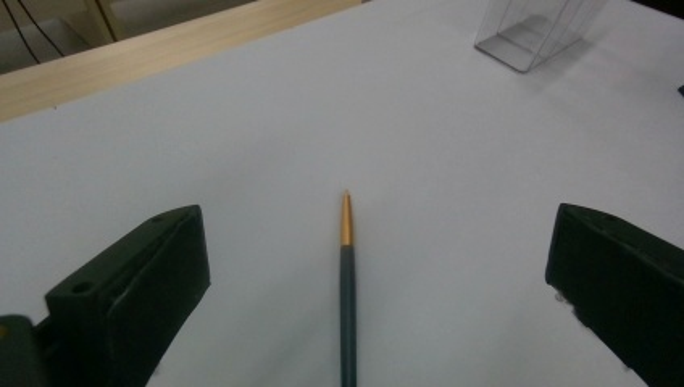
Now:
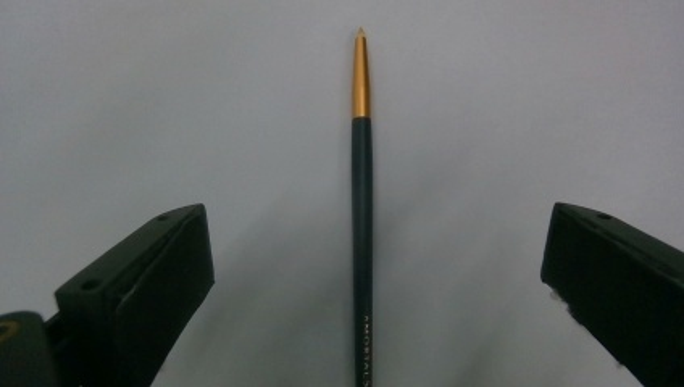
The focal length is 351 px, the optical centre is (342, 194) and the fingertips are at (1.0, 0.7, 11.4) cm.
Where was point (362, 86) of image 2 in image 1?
[347, 224]
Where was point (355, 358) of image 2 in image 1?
out of view
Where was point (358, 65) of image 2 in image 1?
[344, 212]
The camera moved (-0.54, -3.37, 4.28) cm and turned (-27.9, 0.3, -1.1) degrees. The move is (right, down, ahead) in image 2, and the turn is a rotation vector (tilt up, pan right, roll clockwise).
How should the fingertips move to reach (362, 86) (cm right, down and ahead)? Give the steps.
Same point in image 1: (347, 224)
Lens distortion: small
Corrected for the turn = (347, 224) rotated by (27.9, -0.3, 1.1) degrees = (347, 45)
Disparity in y = 45 - 86 = -41 px
Pixels from centre = 45 - 194 = -149 px
Depth = (focal length * move down - pixels from centre * move ahead) / disparity = (351 * (-3.37) - (-149) * 4.28) / (-41) = (-1182.87 - (-637.72)) / (-41) = -545.15 / (-41) = 13.3 cm
Right of the camera = (x - centre x) * depth / focal length = (362 - 342) * 13.3 / 351 = 0.8 cm
Down from the camera = (y - centre y) * depth / focal length = (86 - 194) * 13.3 / 351 = -4.1 cm
From the fingertips = (right, down, depth) - fingertips = (0.8, -4.1, 13.3) - (1.0, 0.7, 11.4) = (-0.2, -4.8, 1.9) cm
Between the fingers? no
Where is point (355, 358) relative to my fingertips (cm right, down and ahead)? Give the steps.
Same point in image 1: out of view, so can't triangulate
Estimated depth: about 12.3 cm
Right of the camera = (x - centre x) * depth / focal length = (355 - 342) * 12.3 / 351 = 0.5 cm
Down from the camera = (y - centre y) * depth / focal length = (358 - 194) * 12.3 / 351 = 5.7 cm
From the fingertips = (right, down, depth) - fingertips = (0.5, 5.7, 12.3) - (1.0, 0.7, 11.4) = (-0.5, 5.0, 0.9) cm
Between the fingers? no
